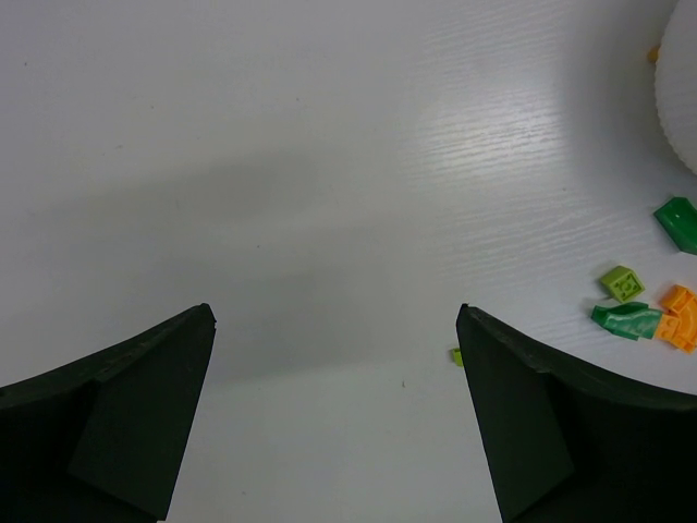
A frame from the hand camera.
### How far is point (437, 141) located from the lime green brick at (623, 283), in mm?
142 mm

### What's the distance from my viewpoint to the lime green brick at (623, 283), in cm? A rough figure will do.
26 cm

